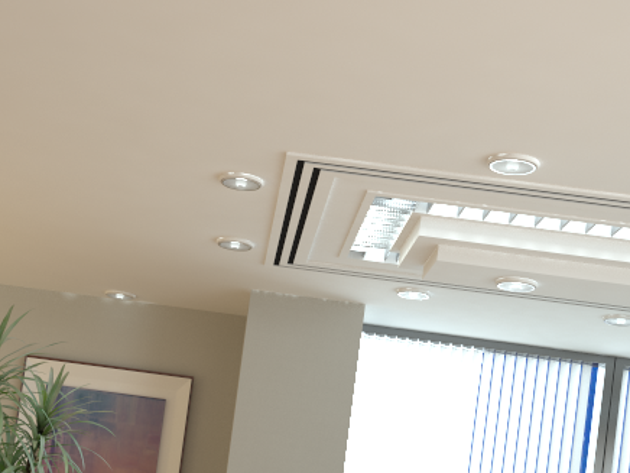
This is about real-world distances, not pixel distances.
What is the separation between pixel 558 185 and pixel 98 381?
179 inches

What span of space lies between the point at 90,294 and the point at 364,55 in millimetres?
5200

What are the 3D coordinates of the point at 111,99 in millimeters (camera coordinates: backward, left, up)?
(-5648, 877, 585)

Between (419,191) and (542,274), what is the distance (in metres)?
0.94

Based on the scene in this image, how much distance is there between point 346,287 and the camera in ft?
27.9

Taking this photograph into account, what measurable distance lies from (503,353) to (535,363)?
25 cm

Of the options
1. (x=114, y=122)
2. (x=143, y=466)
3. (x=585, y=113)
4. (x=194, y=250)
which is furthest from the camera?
(x=143, y=466)

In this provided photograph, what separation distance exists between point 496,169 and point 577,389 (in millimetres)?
4197

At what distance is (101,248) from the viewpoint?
27.0 feet

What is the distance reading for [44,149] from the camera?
642 centimetres

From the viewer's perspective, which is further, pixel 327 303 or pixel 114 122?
pixel 327 303

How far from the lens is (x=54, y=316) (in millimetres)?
9673

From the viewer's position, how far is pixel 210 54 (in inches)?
200

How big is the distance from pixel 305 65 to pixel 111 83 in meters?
0.89

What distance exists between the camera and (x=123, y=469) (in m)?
9.39

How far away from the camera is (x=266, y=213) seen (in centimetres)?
707

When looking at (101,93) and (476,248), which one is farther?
(476,248)

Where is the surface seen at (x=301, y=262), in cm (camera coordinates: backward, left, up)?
(-796, 9, -16)

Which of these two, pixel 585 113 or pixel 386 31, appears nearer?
pixel 386 31

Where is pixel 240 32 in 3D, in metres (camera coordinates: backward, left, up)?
(-4.87, 0.28, 0.73)

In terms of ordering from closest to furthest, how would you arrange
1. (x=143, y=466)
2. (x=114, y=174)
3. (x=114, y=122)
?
1. (x=114, y=122)
2. (x=114, y=174)
3. (x=143, y=466)

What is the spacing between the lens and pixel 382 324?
954cm

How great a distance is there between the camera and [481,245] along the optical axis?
6.84 meters
